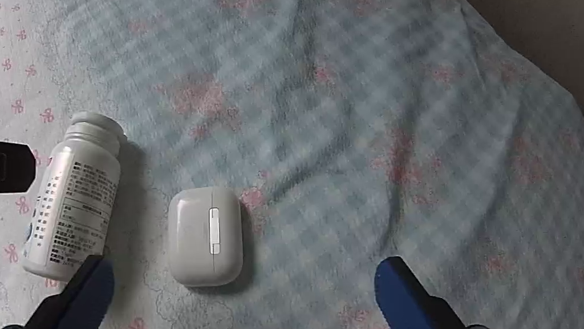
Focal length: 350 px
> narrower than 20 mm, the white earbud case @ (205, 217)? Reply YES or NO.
NO
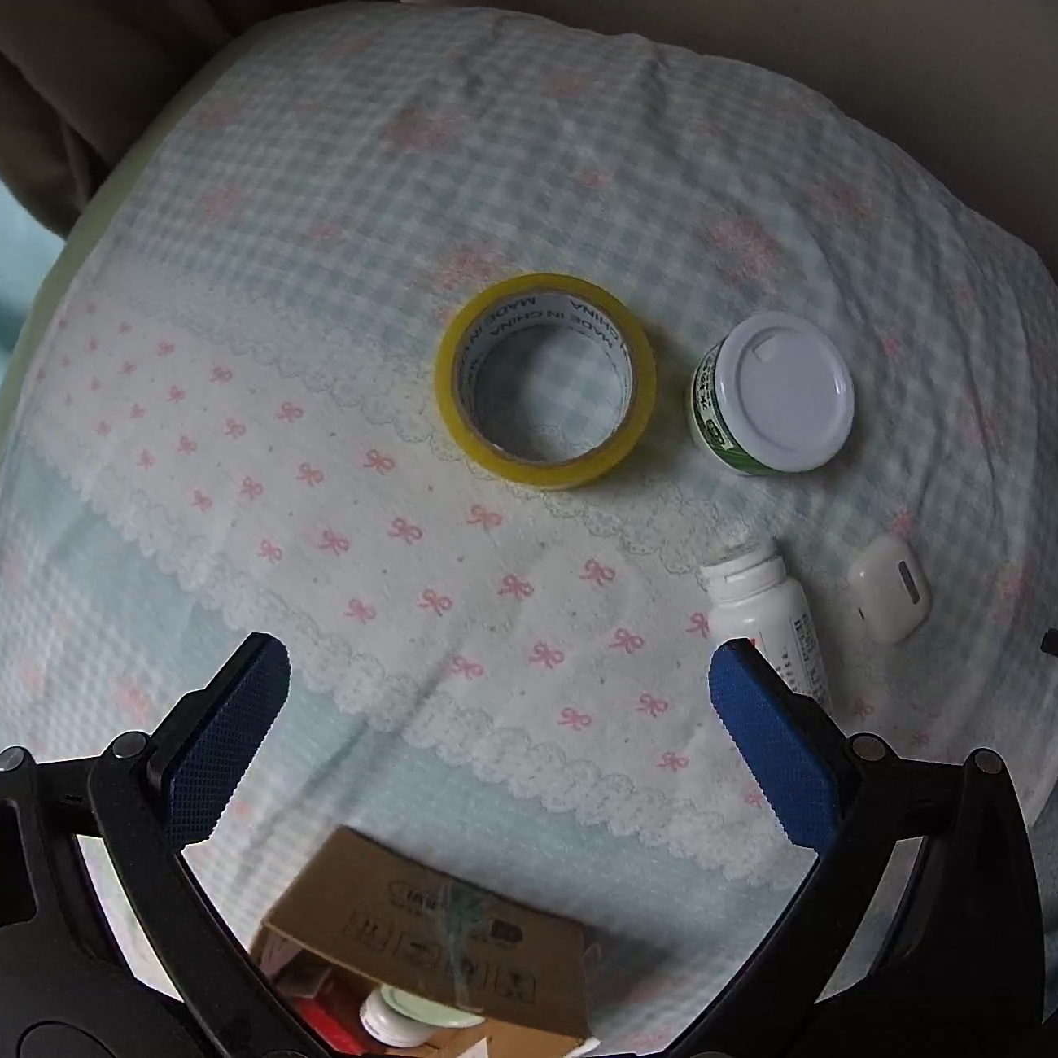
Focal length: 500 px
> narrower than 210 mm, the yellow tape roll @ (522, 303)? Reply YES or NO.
YES
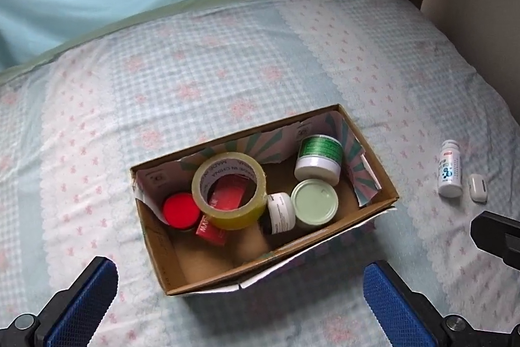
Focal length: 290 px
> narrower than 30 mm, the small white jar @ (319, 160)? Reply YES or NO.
NO
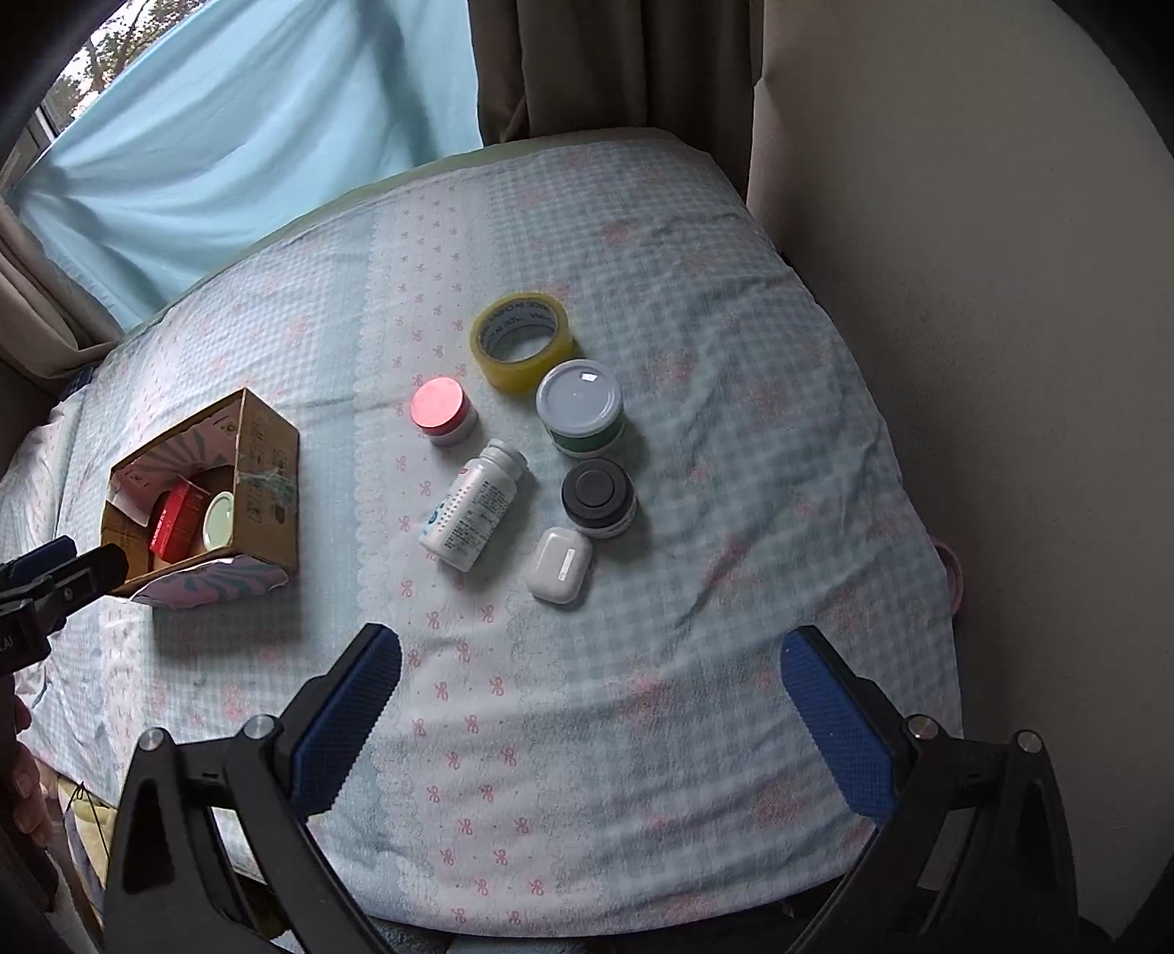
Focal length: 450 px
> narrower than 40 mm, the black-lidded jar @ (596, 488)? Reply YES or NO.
NO
